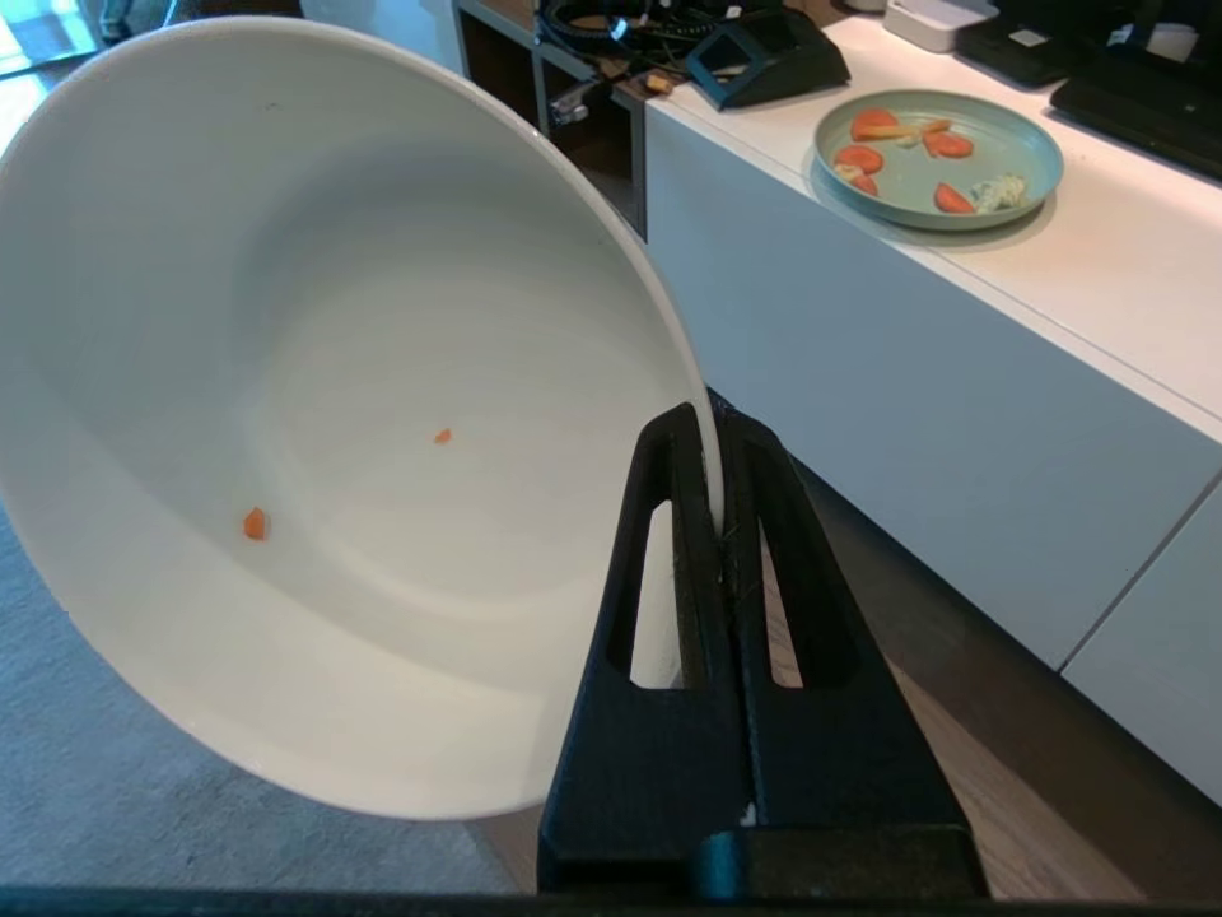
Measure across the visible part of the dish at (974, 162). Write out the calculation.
True size ≈ 19.4 cm
Endpoints: (816, 152), (1061, 168)
Apparent size = √((1061 - 816)² + (168 - 152)²) = 246 px
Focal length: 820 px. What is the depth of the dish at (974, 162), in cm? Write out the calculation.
Distance from the camera = focal length · true size / apparent size = 820 · 19.4 / 246 = 64.7 cm
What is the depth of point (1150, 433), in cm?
52.9
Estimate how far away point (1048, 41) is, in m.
0.795
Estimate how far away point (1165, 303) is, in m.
0.571
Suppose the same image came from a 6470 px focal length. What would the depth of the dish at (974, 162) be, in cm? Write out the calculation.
Distance from the camera = focal length · true size / apparent size = 6470 · 19.4 / 246 = 510.2 cm
